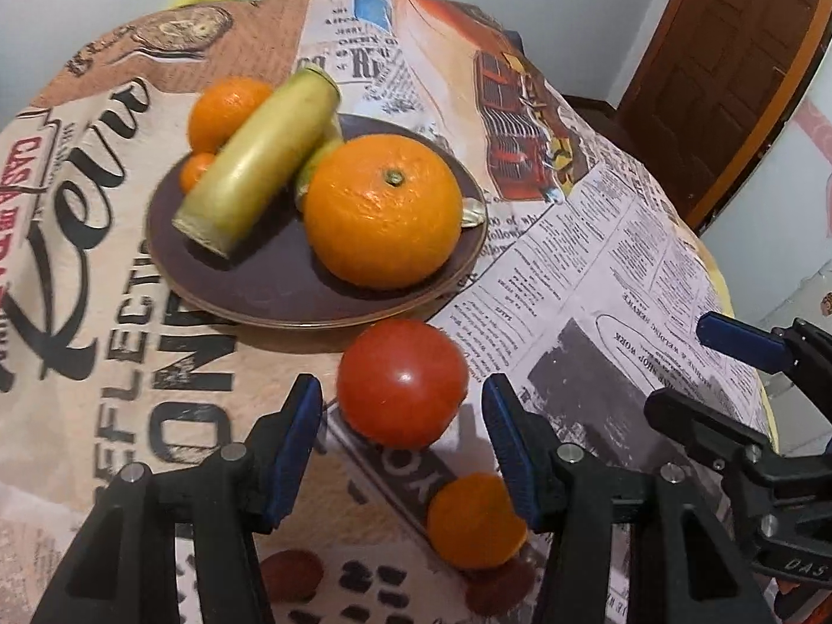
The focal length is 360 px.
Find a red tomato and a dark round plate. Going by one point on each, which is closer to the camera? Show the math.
Red tomato: at (401, 376), depth ≈ 11.3 cm
Dark round plate: at (273, 283), depth ≈ 16.0 cm
Compare the depths: 11.3 < 16.0
Answer: red tomato
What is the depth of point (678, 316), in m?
0.207
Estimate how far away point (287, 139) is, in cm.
15.7
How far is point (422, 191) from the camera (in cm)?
13.3
